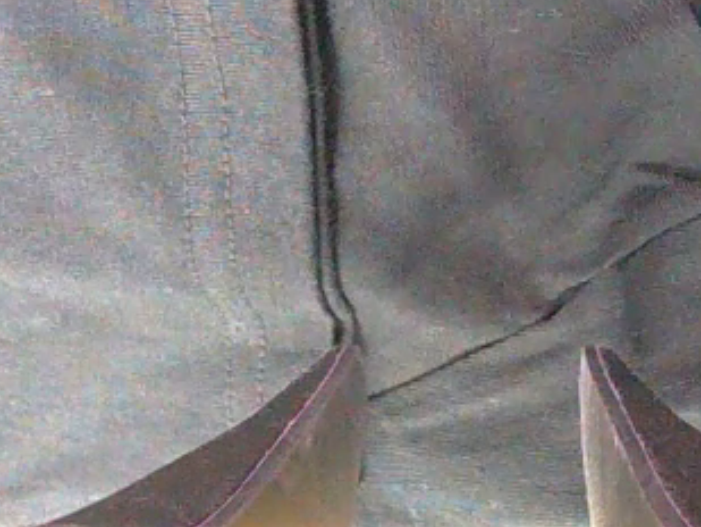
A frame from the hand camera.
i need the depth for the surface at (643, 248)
About 15.1 centimeters
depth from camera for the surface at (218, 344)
About 17.8 centimeters
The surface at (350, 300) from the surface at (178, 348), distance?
About 3.9 centimeters
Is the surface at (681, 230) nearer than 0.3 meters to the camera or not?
Yep
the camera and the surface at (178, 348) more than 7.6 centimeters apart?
Yep
